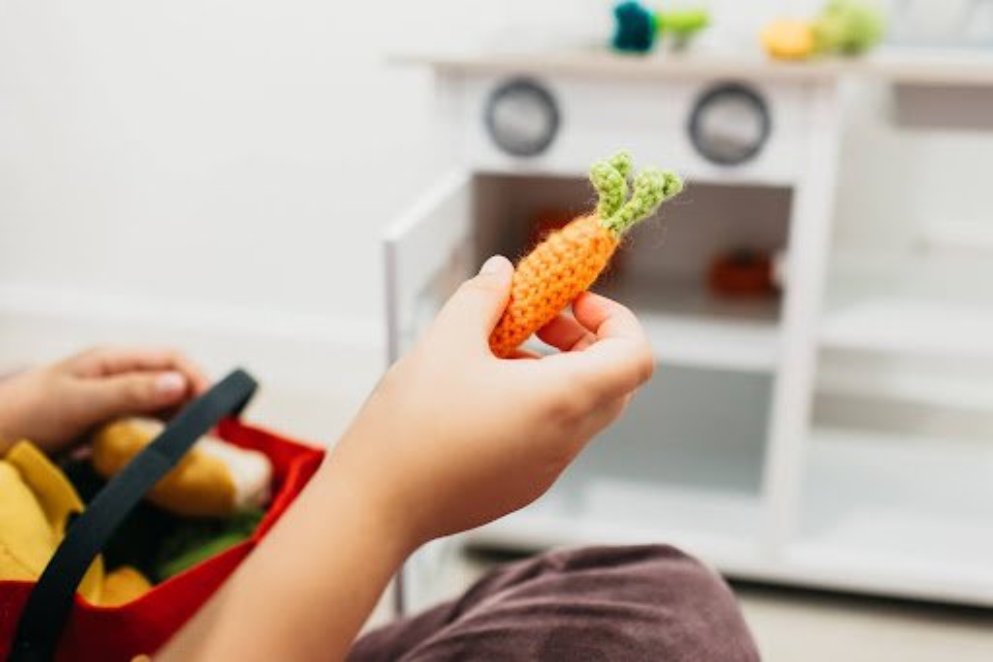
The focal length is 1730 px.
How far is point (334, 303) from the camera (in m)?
1.782
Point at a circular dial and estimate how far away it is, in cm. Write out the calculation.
Position in the image: (730, 125)
Opposite edges: (701, 154), (759, 94)
Span in pixels = √((759 − 701)² + (154 − 94)²) = 83 px
Physical span ≈ 5.8 cm
Depth = focal length × physical span ÷ span in pixels = 1730 × 5.8 ÷ 83 = 120.9 cm
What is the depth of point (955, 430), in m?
1.588
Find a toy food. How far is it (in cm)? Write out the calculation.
Position in the image: (578, 249)
Opposite edges: (491, 348), (652, 169)
Span in pixels = √((652 − 491)² + (348 − 169)²) = 241 px
Physical span ≈ 9.0 cm
Depth = focal length × physical span ÷ span in pixels = 1730 × 9.0 ÷ 241 = 64.6 cm
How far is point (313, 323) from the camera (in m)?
1.796
